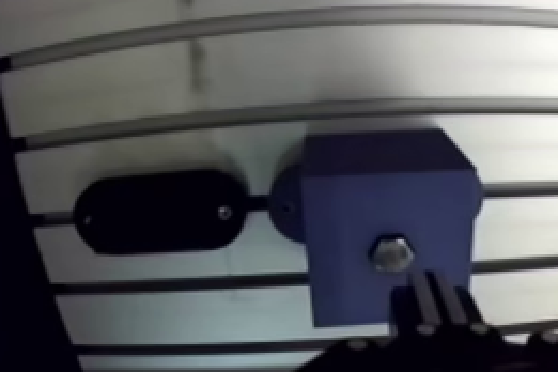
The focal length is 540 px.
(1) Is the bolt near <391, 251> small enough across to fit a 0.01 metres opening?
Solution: nope
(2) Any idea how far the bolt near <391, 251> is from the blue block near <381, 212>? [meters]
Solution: 0.018 metres
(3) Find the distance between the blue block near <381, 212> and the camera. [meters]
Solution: 0.225 metres
